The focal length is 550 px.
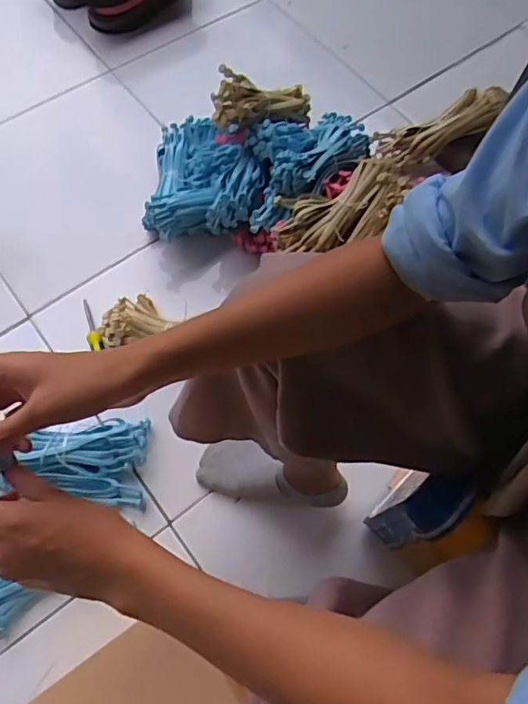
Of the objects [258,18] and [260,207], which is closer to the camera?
[260,207]

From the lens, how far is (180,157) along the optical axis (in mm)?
908

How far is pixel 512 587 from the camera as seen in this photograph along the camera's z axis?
0.404 meters

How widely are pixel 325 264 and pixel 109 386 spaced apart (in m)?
0.171

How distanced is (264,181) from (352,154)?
142mm

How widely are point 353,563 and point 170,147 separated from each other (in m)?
0.716

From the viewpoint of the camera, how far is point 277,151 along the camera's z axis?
80.6 centimetres

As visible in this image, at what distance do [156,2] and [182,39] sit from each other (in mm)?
88

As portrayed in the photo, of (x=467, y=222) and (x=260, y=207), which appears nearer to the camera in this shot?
(x=467, y=222)

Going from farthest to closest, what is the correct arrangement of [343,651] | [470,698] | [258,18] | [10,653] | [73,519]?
[258,18] > [10,653] > [73,519] > [343,651] > [470,698]

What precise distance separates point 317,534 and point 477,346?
41.2 cm

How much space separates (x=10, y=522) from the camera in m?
0.333

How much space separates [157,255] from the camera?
3.159 ft

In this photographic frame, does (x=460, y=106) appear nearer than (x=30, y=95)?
Yes

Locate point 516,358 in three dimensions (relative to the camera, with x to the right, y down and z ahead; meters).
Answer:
(0.211, 0.006, 0.465)

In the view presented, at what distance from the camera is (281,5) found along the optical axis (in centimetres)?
115.9

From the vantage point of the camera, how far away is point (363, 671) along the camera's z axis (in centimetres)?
30.0

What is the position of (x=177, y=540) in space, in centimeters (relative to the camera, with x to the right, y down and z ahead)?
(-11.9, 25.8, 75.7)

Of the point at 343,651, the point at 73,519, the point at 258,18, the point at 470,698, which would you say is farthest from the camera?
the point at 258,18

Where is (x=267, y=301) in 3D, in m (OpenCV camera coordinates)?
(0.002, -0.035, 0.379)

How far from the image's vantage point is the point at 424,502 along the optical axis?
569 mm

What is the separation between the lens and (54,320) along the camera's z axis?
0.885 meters

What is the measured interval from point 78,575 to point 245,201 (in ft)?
1.979
